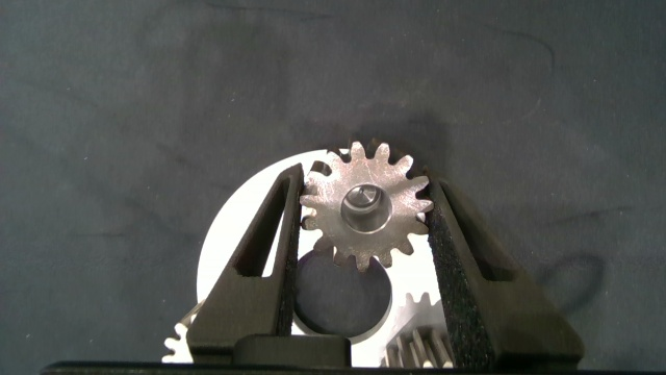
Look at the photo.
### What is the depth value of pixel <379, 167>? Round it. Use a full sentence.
In camera coordinates, pixel <379, 167> has a depth of 4 in.

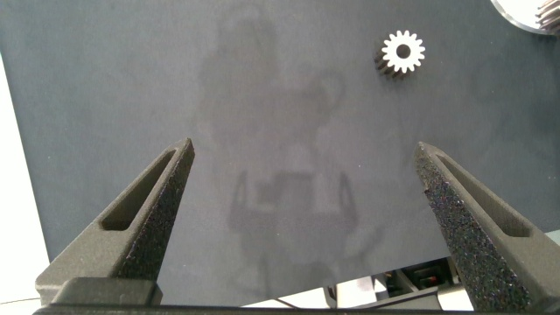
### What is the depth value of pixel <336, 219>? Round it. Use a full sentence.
In camera coordinates, pixel <336, 219> has a depth of 12 in.

